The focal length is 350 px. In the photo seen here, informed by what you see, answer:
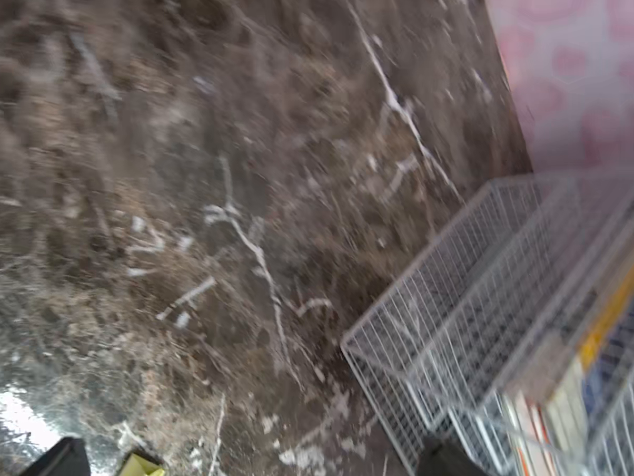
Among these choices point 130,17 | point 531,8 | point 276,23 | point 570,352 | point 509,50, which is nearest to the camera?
point 130,17

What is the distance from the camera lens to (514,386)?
0.263m

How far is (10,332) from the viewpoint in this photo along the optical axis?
0.675 ft

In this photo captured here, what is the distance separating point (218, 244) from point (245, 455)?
18.8 centimetres

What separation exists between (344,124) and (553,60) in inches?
12.27

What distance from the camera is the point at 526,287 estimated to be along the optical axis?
1.097ft

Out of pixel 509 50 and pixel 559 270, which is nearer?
pixel 559 270

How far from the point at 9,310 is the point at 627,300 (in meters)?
0.432

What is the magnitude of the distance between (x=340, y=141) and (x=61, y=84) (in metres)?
0.245

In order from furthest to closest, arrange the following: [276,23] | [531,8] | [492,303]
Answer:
[531,8] > [492,303] > [276,23]

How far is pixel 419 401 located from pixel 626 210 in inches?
9.35

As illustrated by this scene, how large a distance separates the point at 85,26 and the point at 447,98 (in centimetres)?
38.5

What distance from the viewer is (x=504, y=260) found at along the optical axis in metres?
0.375

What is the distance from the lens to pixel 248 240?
0.310 metres

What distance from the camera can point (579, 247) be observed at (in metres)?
0.346

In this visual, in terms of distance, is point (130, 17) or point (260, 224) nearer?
point (130, 17)

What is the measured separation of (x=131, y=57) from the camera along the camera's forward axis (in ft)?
0.812

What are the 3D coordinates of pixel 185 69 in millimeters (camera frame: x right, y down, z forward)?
(-105, -124, 271)

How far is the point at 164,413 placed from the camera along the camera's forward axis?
0.270 metres

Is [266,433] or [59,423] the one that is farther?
[266,433]

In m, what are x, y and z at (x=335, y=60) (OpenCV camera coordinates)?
(0.014, -0.159, 0.359)

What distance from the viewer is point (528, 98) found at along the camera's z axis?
549 millimetres

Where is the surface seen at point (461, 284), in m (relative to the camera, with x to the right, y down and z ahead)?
(0.173, 0.056, 0.480)
